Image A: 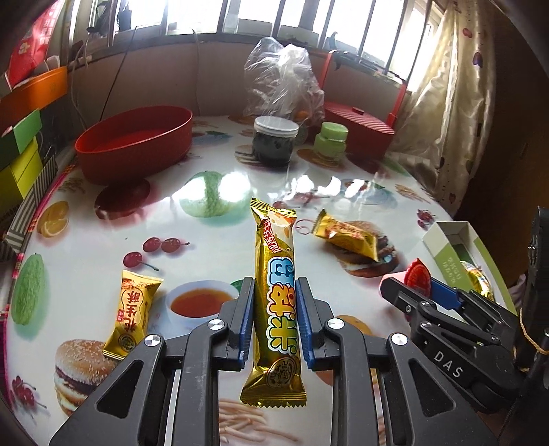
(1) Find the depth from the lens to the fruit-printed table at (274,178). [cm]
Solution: In this image, the depth of the fruit-printed table at (274,178) is roughly 29.1 cm.
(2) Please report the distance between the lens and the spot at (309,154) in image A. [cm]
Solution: The estimated depth of the spot at (309,154) in image A from the camera is 37.1 cm.
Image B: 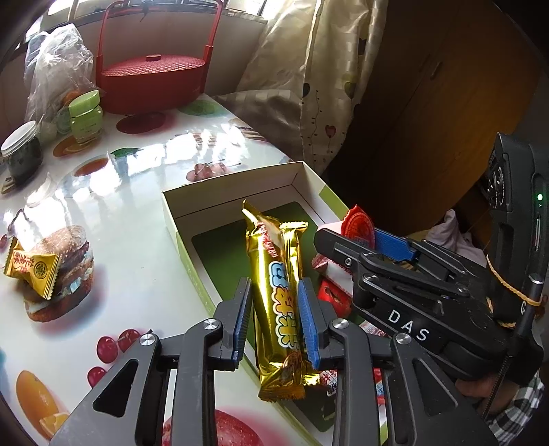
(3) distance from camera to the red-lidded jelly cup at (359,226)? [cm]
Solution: The scene depth at the red-lidded jelly cup at (359,226) is 15.0 cm.
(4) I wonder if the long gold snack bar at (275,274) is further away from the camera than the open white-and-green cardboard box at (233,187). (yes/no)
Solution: No.
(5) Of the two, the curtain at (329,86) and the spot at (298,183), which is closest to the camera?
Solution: Checking the curtain at (329,86) against the spot at (298,183), the one with less depth is the spot at (298,183).
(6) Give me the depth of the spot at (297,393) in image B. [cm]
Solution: The spot at (297,393) in image B sits 8.0 cm from the camera.
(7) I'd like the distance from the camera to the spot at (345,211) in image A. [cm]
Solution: The camera sees the spot at (345,211) in image A at a depth of 26.9 cm.
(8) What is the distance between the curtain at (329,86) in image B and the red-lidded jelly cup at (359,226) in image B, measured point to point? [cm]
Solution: From the curtain at (329,86) in image B to the red-lidded jelly cup at (359,226) in image B it is 52.4 cm.
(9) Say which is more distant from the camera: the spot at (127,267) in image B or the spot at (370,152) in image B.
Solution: Measured from the camera, the farther of the spot at (127,267) in image B and the spot at (370,152) in image B is the spot at (370,152) in image B.
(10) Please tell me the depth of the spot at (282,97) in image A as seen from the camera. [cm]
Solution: Measured from the camera, the spot at (282,97) in image A is 33.3 cm away.
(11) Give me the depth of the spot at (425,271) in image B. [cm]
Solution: The estimated depth of the spot at (425,271) in image B from the camera is 12.8 cm.
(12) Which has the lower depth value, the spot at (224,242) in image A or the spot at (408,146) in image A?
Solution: Out of the spot at (224,242) in image A and the spot at (408,146) in image A, closest to the camera is the spot at (224,242) in image A.
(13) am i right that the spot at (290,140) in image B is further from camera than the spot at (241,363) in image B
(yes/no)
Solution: Yes.
